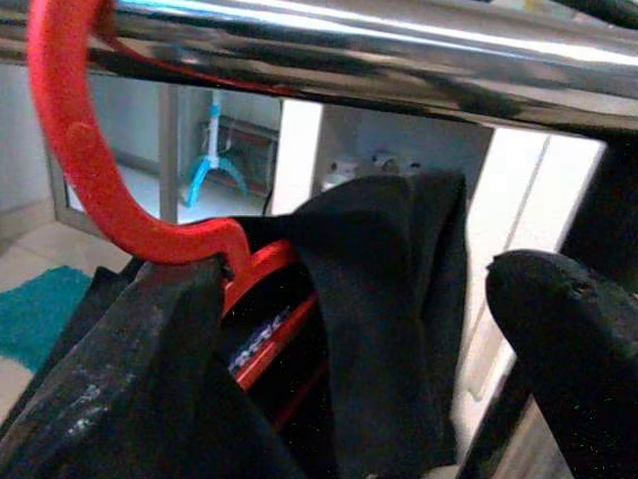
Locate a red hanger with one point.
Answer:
(76, 137)

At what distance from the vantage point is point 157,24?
8.3cm

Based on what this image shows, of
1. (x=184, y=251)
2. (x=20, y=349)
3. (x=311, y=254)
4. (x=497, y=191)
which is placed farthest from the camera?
(x=20, y=349)

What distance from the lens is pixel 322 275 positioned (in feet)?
0.46

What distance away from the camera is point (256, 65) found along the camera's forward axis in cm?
9.0

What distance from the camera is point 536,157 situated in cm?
53.8

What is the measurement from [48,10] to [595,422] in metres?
0.10

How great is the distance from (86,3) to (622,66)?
102 millimetres

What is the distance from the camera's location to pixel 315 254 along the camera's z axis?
14.0 cm

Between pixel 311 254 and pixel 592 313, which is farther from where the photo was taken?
pixel 311 254

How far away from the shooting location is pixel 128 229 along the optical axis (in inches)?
2.70

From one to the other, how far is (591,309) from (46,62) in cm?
8.7

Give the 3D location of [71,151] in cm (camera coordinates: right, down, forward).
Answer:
(-3.4, -1.2, 6.2)

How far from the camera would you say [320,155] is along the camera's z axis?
0.69 metres

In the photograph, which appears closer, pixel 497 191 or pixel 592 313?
pixel 592 313

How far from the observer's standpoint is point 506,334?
9.6 centimetres

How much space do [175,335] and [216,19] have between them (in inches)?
2.26

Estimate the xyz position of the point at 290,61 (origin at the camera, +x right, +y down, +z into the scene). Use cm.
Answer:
(-0.6, -3.6, 9.0)
